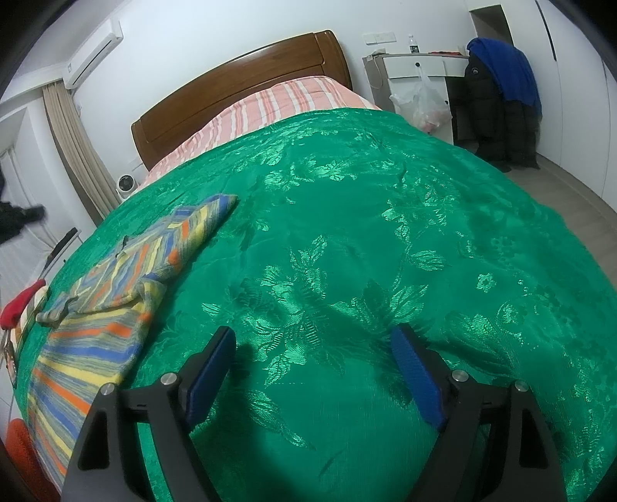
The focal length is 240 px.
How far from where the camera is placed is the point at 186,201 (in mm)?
392

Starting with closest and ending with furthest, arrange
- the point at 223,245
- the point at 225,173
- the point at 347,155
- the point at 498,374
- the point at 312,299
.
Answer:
the point at 498,374
the point at 312,299
the point at 223,245
the point at 347,155
the point at 225,173

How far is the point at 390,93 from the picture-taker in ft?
3.780

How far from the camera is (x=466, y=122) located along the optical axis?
119.2cm

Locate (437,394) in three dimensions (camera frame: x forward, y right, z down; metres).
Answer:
(0.062, 0.041, 0.042)

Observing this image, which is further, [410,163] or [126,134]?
[126,134]

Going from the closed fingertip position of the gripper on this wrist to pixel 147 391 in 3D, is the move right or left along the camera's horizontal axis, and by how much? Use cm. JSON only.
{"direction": "left", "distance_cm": 5.8}

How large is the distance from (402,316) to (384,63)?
1.566 meters

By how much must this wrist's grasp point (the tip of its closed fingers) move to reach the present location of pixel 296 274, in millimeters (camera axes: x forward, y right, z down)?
(21, -9, -30)

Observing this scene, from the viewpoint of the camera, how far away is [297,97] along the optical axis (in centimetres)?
116.0

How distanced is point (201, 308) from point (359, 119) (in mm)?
545

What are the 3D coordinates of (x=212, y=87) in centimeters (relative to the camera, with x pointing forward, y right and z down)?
(133.7, -73.7, -132.9)

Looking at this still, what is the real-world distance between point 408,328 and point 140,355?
17.6 cm

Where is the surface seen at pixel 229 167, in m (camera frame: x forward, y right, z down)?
(0.455, -0.169, -0.201)

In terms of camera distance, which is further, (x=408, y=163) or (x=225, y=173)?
(x=225, y=173)

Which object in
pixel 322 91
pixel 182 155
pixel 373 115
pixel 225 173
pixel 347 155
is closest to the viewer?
pixel 347 155

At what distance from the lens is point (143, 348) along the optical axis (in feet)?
0.458

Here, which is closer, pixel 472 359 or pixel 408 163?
pixel 472 359

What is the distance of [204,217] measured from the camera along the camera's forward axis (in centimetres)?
24.6

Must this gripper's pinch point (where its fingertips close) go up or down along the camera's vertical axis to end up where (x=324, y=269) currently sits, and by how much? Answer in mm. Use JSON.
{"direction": "up", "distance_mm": 33}

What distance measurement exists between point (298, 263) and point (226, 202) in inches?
6.33

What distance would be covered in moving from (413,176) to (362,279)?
5.34 inches

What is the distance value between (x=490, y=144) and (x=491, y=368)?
5.645ft

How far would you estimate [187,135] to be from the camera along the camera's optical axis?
1523 millimetres

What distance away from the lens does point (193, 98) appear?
137.3cm

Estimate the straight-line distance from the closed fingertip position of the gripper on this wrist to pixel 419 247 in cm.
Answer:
8.1

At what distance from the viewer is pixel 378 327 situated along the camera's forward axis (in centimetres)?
11.2
